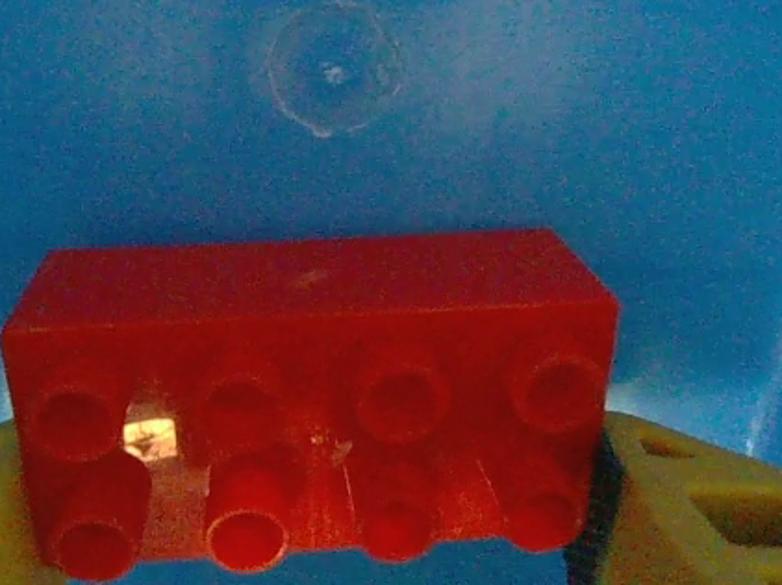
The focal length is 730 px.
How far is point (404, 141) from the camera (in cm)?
9.2
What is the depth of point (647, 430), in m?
0.083
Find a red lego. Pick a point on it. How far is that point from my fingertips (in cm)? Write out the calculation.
Where the fingertips would meet: pixel (319, 461), depth: about 9.3 cm
Red lego: pixel (239, 406), depth: about 7.3 cm
Ahead = object depth - fingertip depth = 7.3 - 9.3 = -2.0 cm
Right of the fingertips: about -0.8 cm
Down from the fingertips: about -1.3 cm
Distance = sqrt(ahead^2 + right^2 + down^2) = sqrt((-2.0)^2 + (-0.8)^2 + (-1.3)^2) = 2.5 cm
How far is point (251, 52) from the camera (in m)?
0.089
